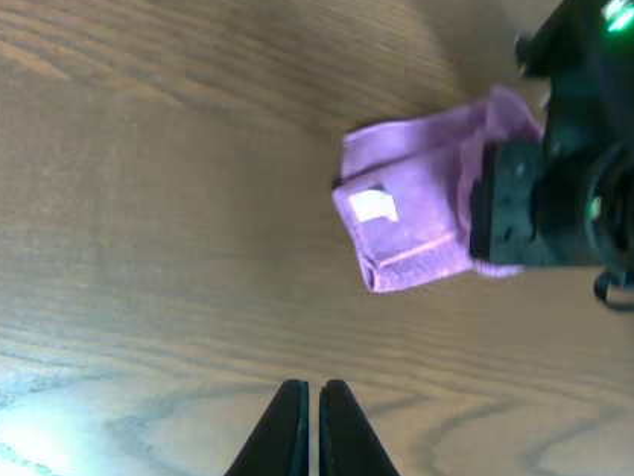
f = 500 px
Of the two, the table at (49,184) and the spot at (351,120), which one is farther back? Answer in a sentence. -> Of the table at (49,184) and the spot at (351,120), the more distant from the viewpoint is the spot at (351,120).
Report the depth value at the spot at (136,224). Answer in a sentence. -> From where the picture was taken, the spot at (136,224) is about 322 mm away.
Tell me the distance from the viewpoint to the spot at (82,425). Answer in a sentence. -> The photo places the spot at (82,425) at a depth of 299 mm.
